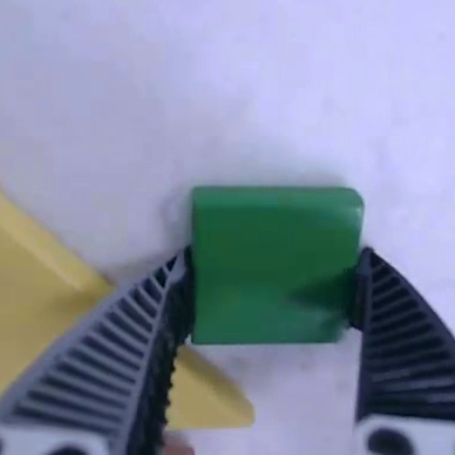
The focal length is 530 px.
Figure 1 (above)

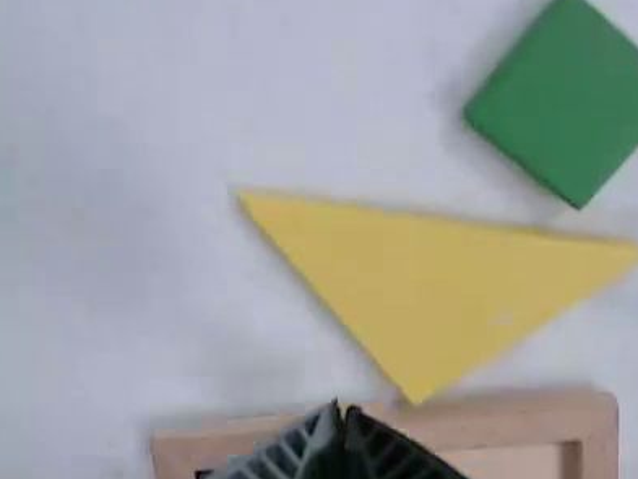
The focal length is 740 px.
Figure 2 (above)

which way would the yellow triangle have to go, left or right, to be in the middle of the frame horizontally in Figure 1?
right
